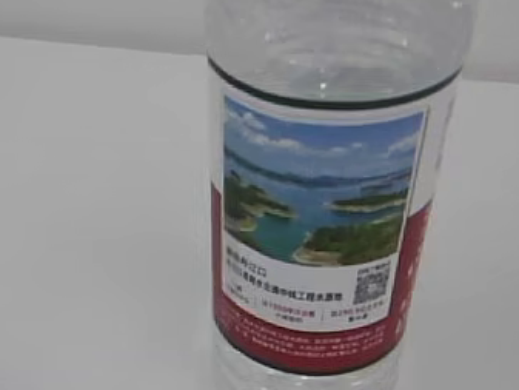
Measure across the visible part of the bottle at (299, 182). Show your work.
Real size ≈ 5.7 cm
Endpoints: (211, 182), (435, 182)
Size in the image = 435 − 211 = 224 px
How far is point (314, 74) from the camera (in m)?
0.164
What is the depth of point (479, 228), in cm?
33.1
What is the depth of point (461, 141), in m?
0.386
